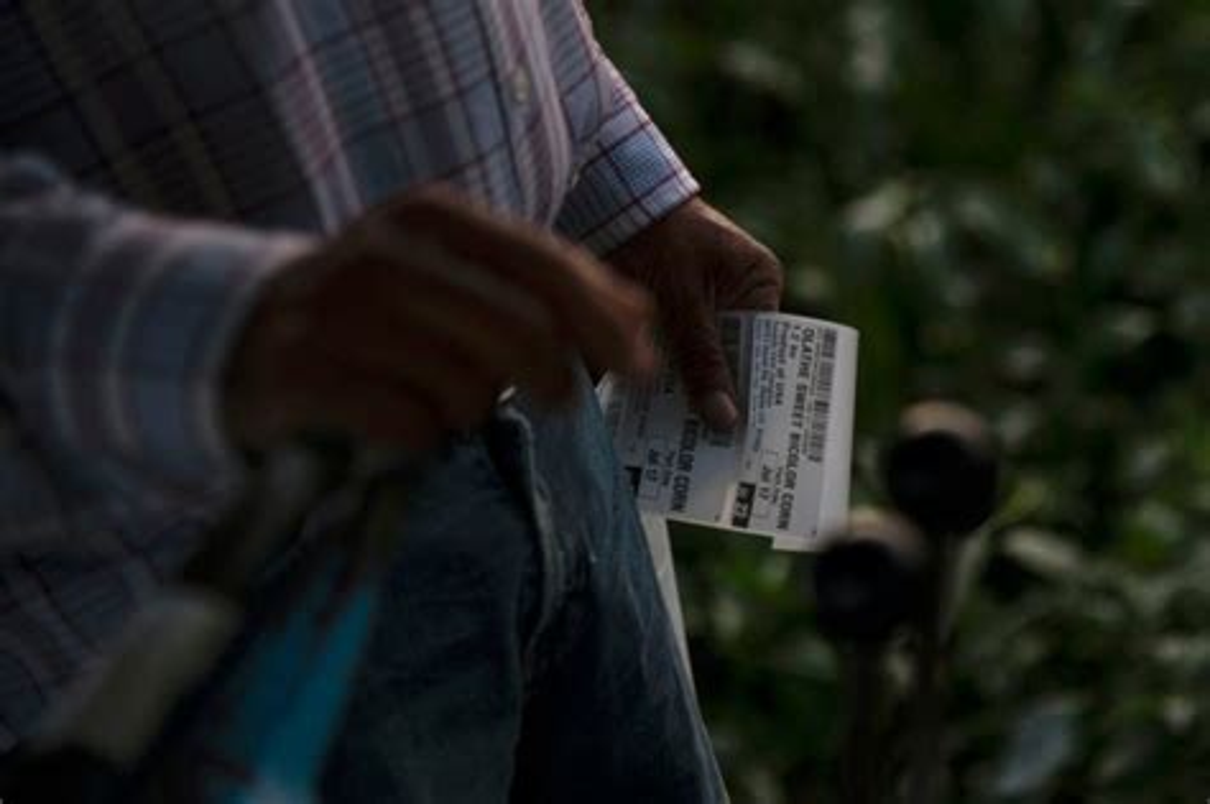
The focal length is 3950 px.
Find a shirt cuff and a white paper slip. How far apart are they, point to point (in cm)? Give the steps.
Shirt cuff: at (624, 177), depth ≈ 193.8 cm
White paper slip: at (767, 437), depth ≈ 188.6 cm
Offset in the image plane ≈ 14.4 cm
Depth offset = 193.8 − 188.6 = 5.2 cm
Distance = √(offset in the image plane² + depth offset²) = √(14.4² + 5.2²) = 15.3 cm
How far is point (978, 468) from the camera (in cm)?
136.5
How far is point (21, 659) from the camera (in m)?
1.65
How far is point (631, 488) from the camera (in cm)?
191.1
